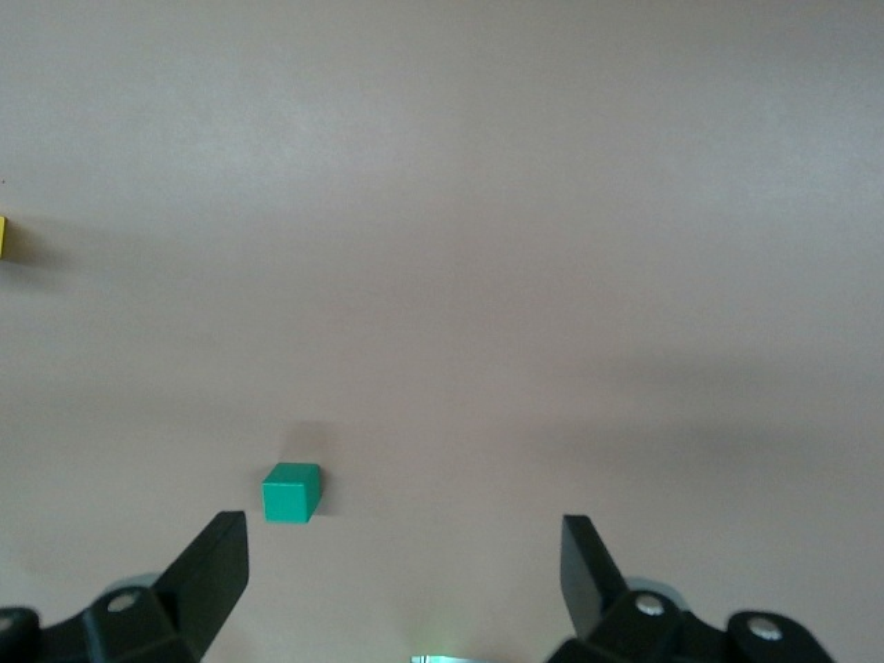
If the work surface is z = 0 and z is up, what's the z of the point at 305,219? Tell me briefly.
Relative to the work surface, the height of the point at 305,219 is 0 millimetres.

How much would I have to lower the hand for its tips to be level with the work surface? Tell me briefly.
To bring its tips level with the work surface, the hand must descend 420 millimetres.

